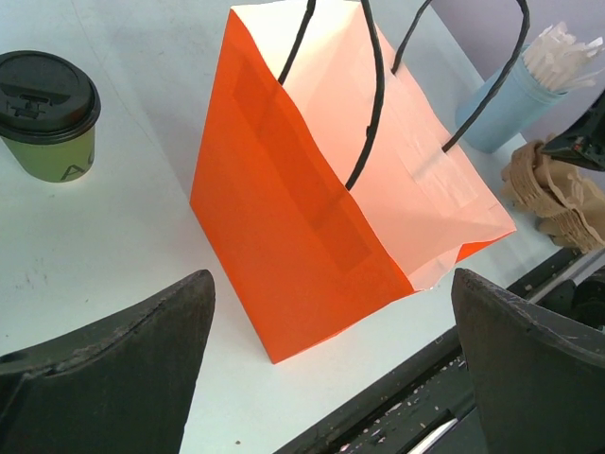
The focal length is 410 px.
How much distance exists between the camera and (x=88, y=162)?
435 millimetres

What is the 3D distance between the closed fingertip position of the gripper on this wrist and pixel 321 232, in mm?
116

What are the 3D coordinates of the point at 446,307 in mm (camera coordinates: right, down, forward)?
(200, 112, 546)

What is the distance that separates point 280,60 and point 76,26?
40.8 centimetres

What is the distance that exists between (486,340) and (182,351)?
0.087 m

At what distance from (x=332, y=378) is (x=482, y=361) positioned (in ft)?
1.207

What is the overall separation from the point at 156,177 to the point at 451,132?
1.624 ft

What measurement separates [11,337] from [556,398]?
0.437 metres

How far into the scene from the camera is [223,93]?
306mm

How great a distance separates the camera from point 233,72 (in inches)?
11.16

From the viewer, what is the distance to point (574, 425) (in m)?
0.069

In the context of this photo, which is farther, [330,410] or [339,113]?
[330,410]

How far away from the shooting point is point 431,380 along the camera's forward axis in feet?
1.611

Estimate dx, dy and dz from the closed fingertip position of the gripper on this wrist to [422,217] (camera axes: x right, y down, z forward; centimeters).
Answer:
(6.3, -2.4, 9.8)

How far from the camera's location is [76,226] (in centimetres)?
43.5

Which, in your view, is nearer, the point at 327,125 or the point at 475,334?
the point at 475,334

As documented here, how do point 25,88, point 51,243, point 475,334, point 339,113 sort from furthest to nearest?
point 51,243, point 25,88, point 339,113, point 475,334

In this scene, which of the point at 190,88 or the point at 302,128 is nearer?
the point at 302,128

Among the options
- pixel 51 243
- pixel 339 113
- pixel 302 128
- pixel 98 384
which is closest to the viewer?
pixel 98 384

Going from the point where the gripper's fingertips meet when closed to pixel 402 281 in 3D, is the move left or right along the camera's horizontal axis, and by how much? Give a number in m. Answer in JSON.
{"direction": "right", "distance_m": 0.044}

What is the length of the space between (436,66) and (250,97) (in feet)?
2.005

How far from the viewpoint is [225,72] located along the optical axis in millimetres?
293

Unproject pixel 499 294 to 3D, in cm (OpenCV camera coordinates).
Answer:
(5.5, 1.9, 10.8)

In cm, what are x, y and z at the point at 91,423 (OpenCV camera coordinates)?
(-3.9, 3.6, 7.8)

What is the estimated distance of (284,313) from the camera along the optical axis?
366 mm

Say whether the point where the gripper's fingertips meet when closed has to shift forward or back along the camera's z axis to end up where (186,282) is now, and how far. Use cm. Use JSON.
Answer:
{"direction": "back", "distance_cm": 1.9}

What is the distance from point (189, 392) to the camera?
12.7 cm
